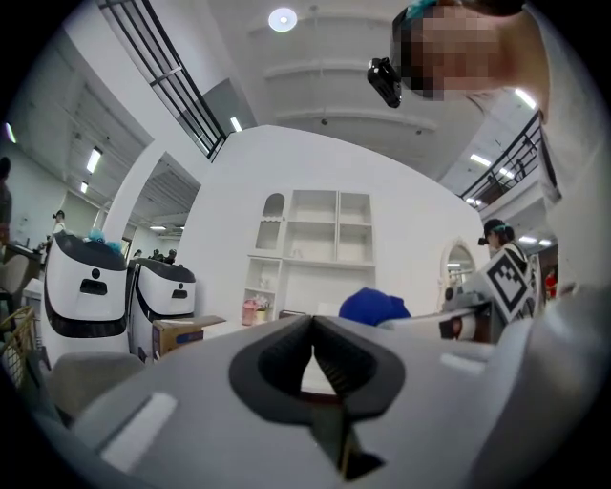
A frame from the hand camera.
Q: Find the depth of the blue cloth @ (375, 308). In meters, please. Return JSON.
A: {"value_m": 0.137}
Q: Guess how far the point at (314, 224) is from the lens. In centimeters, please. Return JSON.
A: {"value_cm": 119.5}
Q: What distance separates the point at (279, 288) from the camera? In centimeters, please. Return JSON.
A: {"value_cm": 103.3}
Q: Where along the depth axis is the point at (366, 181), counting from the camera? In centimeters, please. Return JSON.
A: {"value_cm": 151.4}
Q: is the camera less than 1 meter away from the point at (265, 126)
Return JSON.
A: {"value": false}
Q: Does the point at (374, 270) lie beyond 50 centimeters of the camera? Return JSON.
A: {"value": true}
